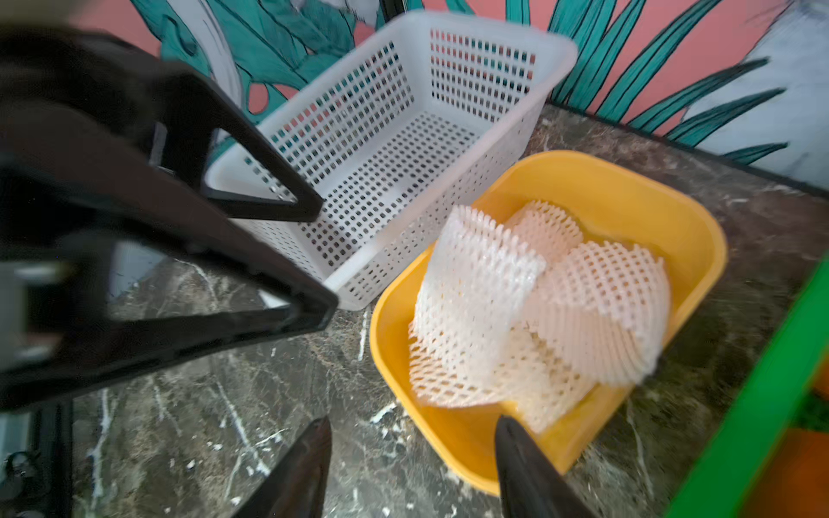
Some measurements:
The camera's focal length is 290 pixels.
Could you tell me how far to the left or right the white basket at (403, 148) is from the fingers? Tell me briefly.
0.6 inches left, approximately.

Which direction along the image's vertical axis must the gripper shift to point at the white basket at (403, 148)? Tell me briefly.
Should be up.

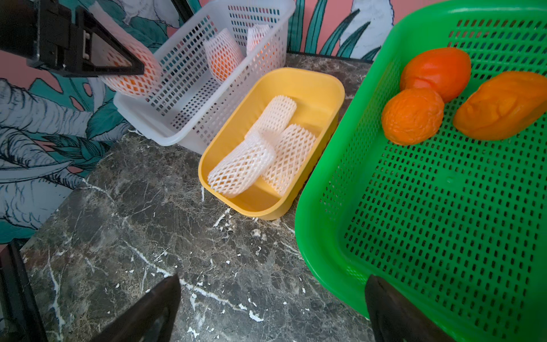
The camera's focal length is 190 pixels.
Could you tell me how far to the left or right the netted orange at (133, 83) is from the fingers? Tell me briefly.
8.0 inches left, approximately.

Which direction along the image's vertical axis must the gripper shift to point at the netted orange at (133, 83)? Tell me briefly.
Should be up.

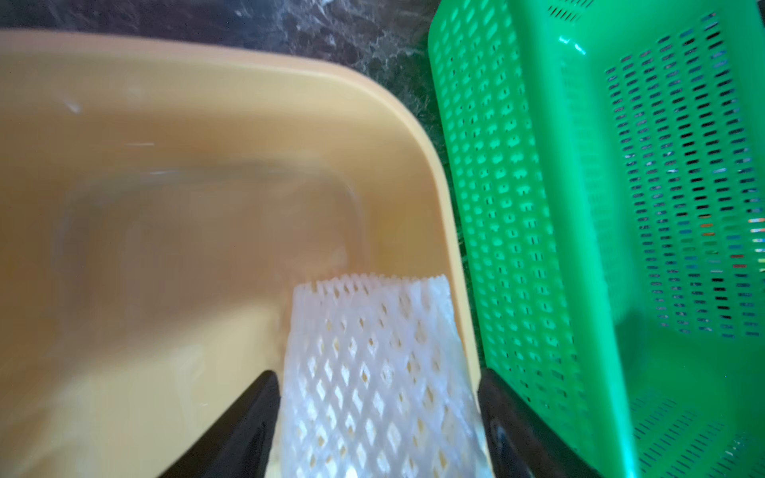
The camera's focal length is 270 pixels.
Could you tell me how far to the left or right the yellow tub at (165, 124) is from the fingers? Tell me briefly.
3.1 inches left, approximately.

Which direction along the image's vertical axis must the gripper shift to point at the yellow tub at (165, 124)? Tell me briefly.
Should be up.

